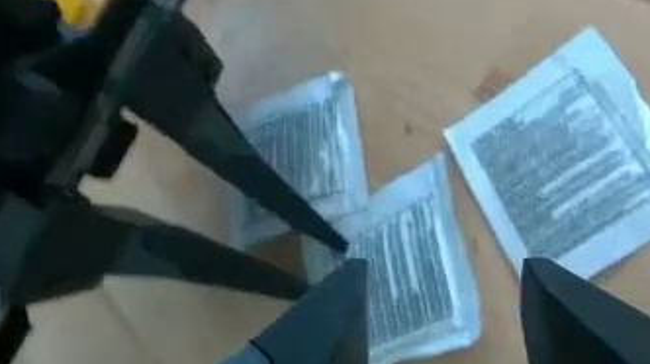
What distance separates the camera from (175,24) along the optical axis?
0.560 feet

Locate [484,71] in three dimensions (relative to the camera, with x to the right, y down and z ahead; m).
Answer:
(0.045, -0.031, 0.179)

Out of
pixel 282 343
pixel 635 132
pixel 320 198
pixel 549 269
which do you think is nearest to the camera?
pixel 282 343

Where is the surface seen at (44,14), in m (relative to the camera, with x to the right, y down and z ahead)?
(-0.070, -0.042, 0.170)

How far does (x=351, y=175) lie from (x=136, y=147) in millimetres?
115

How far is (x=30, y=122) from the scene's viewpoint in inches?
6.60

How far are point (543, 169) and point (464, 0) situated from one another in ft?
0.20

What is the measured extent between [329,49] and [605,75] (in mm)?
96

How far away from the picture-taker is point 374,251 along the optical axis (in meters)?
0.18

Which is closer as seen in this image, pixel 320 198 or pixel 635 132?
pixel 635 132

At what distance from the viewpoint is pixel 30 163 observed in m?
0.17

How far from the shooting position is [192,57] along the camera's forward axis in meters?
0.18

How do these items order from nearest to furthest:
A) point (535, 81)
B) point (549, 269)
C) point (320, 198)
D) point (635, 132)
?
point (549, 269) < point (635, 132) < point (535, 81) < point (320, 198)

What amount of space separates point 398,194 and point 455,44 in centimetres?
4.8

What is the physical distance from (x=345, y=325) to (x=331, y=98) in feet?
0.46

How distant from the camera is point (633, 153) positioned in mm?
145

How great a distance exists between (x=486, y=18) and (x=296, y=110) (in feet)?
0.23

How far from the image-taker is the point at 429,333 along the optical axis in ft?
0.54

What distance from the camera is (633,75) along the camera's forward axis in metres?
0.15

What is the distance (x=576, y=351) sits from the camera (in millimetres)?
80

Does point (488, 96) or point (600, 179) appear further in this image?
point (488, 96)

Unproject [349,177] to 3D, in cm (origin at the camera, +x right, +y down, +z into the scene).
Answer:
(0.8, -0.2, 19.7)

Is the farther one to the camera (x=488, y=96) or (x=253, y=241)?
(x=253, y=241)
